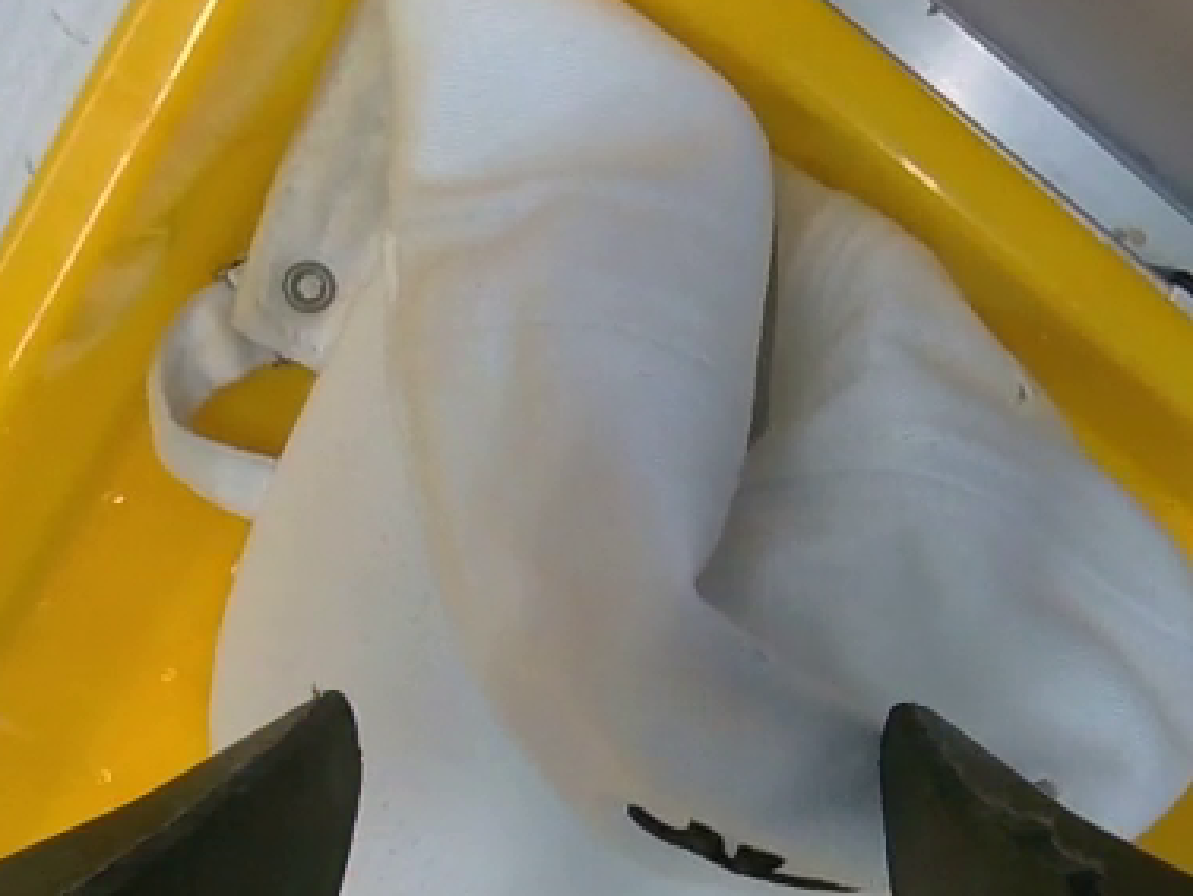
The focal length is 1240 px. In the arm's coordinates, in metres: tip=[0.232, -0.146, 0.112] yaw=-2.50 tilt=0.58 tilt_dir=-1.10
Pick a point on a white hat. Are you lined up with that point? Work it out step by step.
White hat: at (574, 612)
Where the gripper would land: (615, 734)
Gap right in the image: about -0.004 m
Gap up in the image: about 0.013 m
Image right, in the arm's axes = (cos(yaw), sin(yaw)) = (cos(-2.50), sin(-2.50)) = (-0.801, -0.598)
Image up, in the arm's axes = (-sin(yaw), cos(yaw)) = (0.598, -0.801)
Move = gap right * image right + gap up * image up = -0.004 * (-0.801, -0.598) + 0.013 * (0.598, -0.801) = (0.011, -0.008) m
Target = tip + move = (0.232, -0.146) + (0.011, -0.008) = (0.243, -0.154) m
Length of the move = sqrt(0.011^2 + (-0.008)^2) = 0.014 m
Lined up (within 0.02 m)? 0.014 < 0.02, so yes
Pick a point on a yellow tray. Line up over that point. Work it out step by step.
Yellow tray: at (36, 457)
Where the gripper would land: (615, 734)
Gap right in the image: about -0.086 m
Gap up in the image: about 0.022 m
Image right, in the arm's axes = (cos(yaw), sin(yaw)) = (cos(-2.50), sin(-2.50)) = (-0.801, -0.598)
Image up, in the arm's axes = (-sin(yaw), cos(yaw)) = (0.598, -0.801)
Move = gap right * image right + gap up * image up = -0.086 * (-0.801, -0.598) + 0.022 * (0.598, -0.801) = (0.082, 0.034) m
Target = tip + move = (0.232, -0.146) + (0.082, 0.034) = (0.314, -0.112) m
Length of the move = sqrt(0.082^2 + 0.034^2) = 0.089 m
Lined up already (within 0.02 m)? 0.089 >= 0.02, so no
